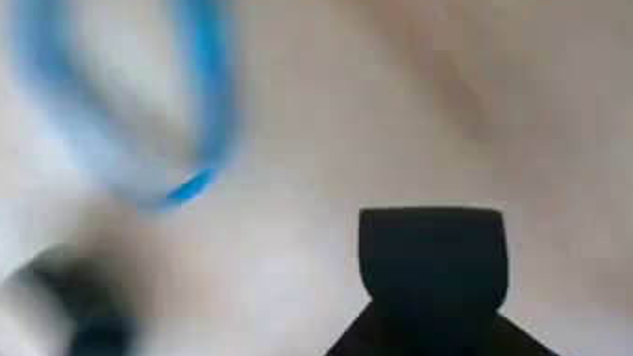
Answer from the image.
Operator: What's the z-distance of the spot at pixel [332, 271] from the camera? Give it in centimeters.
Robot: 14.9 centimeters
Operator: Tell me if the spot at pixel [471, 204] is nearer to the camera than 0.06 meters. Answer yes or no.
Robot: no
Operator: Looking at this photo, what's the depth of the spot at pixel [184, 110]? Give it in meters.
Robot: 0.132 meters
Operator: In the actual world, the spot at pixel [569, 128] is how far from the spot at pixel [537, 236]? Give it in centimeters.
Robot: 2.8 centimeters
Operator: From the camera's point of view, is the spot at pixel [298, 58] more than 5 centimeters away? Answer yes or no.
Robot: yes
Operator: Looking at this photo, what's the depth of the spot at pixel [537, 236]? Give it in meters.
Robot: 0.130 meters
